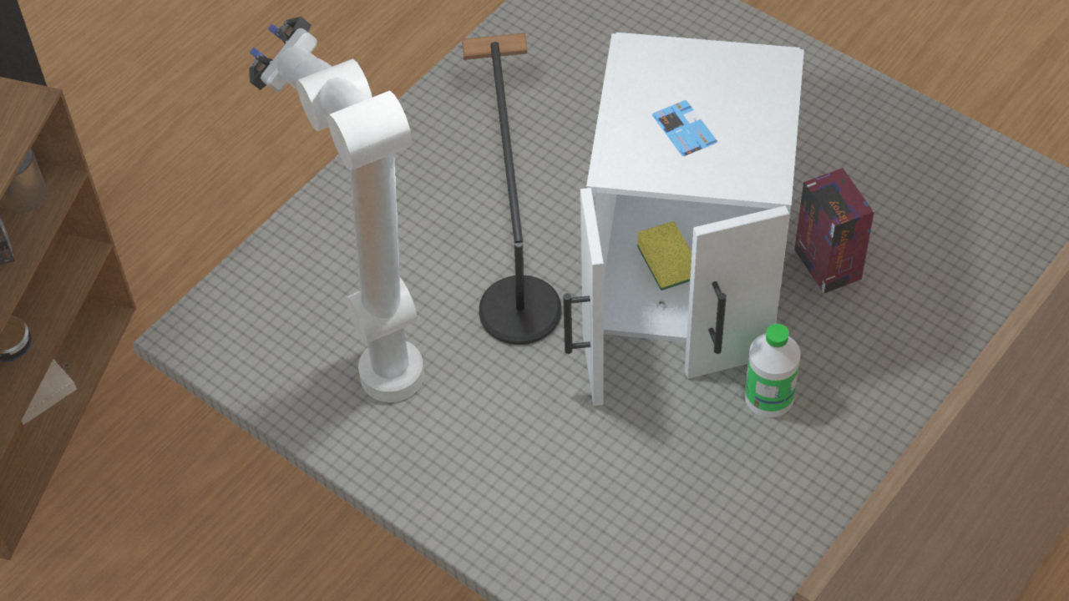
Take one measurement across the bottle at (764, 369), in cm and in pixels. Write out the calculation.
True size ≈ 6.7 cm
Edges: (747, 367), (797, 373)
Apparent size = √((797 − 747)² + (373 − 367)²) = 50 px
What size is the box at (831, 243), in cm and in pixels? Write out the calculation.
True size ≈ 18.6 cm
Edges: (825, 292), (842, 168)
Apparent size = √((842 − 825)² + (292 − 168)²) = 125 px
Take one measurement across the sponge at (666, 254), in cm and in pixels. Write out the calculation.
True size ≈ 9.7 cm
Edges: (652, 227), (682, 283)
Apparent size = √((682 − 652)² + (283 − 227)²) = 64 px
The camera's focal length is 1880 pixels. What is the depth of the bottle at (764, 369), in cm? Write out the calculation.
Distance = focal length × true size ÷ apparent size = 1880 × 6.7 ÷ 50 = 251.9 cm
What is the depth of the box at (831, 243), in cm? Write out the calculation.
Distance = focal length × true size ÷ apparent size = 1880 × 18.6 ÷ 125 = 279.7 cm
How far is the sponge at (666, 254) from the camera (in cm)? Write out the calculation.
Distance = focal length × true size ÷ apparent size = 1880 × 9.7 ÷ 64 = 284.9 cm
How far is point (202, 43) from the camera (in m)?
4.227
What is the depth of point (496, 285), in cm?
274.2
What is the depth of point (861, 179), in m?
2.863
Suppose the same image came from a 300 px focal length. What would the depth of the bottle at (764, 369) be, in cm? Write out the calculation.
Distance = focal length × true size ÷ apparent size = 300 × 6.7 ÷ 50 = 40.2 cm
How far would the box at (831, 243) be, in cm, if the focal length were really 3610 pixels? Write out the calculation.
Distance = focal length × true size ÷ apparent size = 3610 × 18.6 ÷ 125 = 537.2 cm
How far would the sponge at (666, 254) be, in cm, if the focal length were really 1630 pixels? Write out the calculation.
Distance = focal length × true size ÷ apparent size = 1630 × 9.7 ÷ 64 = 247.0 cm
